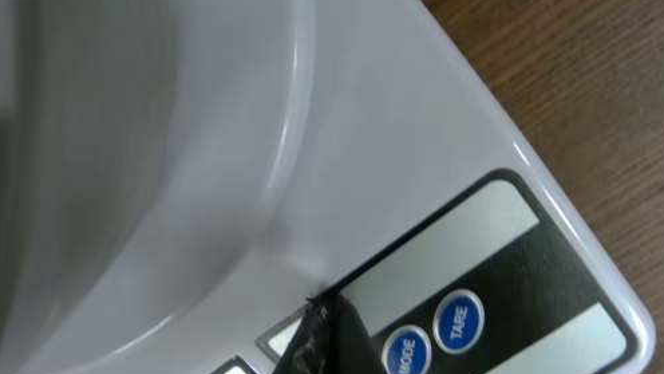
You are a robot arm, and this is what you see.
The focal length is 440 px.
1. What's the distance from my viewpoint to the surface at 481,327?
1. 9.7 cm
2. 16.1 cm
1. 9.7 cm
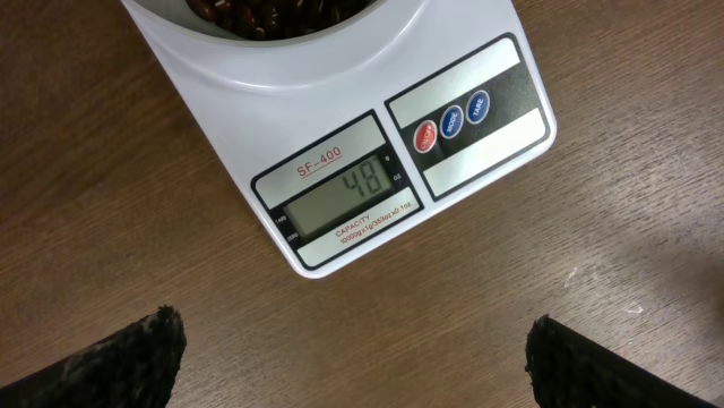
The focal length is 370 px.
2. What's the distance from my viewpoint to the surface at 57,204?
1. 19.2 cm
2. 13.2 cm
1. 19.2 cm
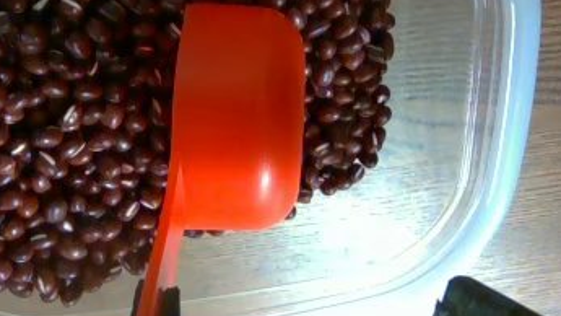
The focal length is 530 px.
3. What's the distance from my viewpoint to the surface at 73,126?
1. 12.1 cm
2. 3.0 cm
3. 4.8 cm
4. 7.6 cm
1. 12.1 cm
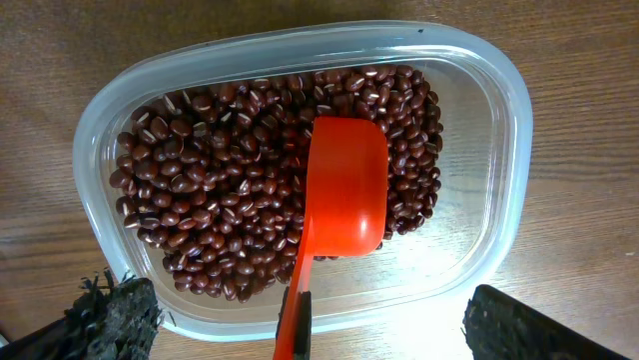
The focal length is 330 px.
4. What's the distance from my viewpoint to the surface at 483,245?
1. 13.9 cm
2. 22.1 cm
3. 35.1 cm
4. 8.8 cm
1. 13.9 cm
